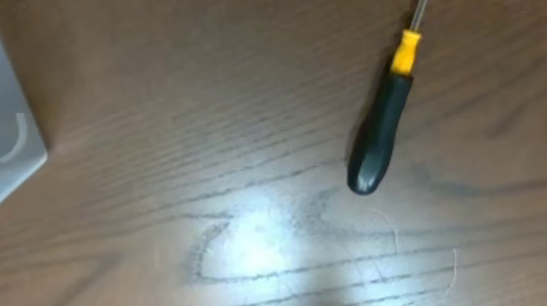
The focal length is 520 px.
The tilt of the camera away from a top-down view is 20°.
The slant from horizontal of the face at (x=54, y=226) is 0°.
